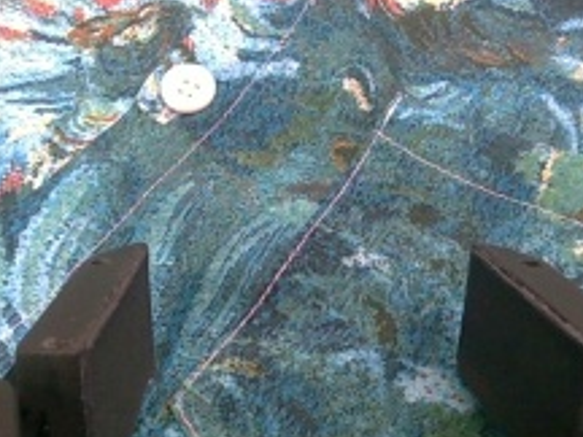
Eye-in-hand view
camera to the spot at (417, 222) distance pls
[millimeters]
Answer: 120 millimeters
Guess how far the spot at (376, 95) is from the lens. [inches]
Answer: 5.5 inches
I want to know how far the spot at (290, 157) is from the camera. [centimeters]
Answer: 12.8 centimeters
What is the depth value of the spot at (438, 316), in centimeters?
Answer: 10.8 centimeters
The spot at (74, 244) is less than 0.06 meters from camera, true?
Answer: no
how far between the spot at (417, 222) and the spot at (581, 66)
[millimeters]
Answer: 65 millimeters
